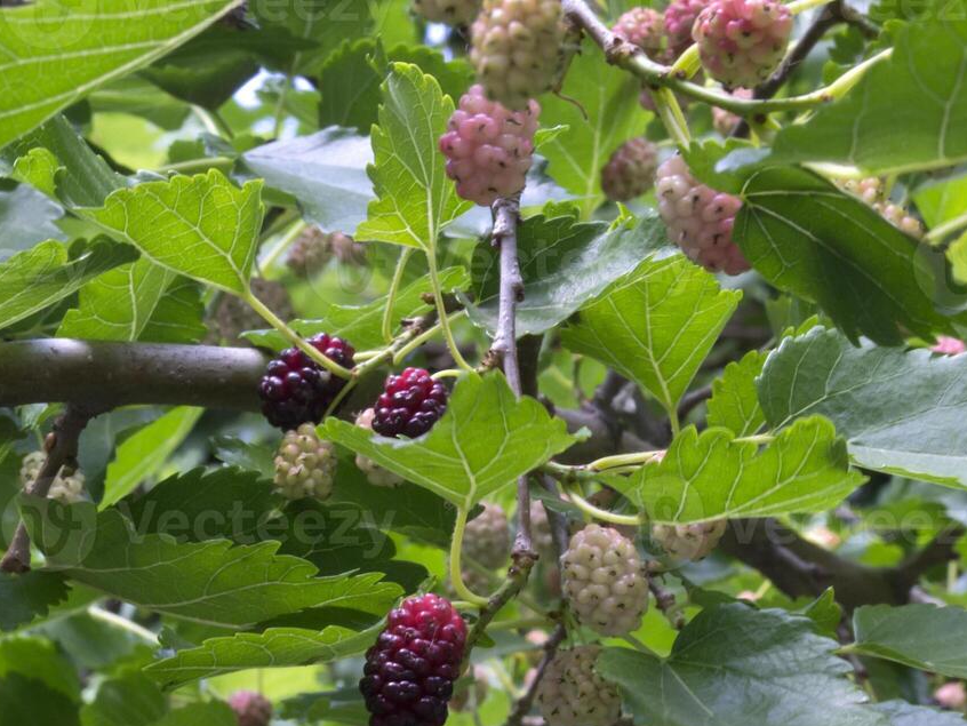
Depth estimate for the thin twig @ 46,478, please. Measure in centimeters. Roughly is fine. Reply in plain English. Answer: Along the camera's viewing axis, the thin twig @ 46,478 is 35 centimeters out.
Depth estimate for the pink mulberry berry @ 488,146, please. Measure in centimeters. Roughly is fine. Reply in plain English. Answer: Along the camera's viewing axis, the pink mulberry berry @ 488,146 is 31 centimeters out.
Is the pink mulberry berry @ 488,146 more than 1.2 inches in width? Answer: No
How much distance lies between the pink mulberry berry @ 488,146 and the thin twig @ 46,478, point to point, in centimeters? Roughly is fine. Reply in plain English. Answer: The real-world distance between the pink mulberry berry @ 488,146 and the thin twig @ 46,478 is approximately 10 centimeters.
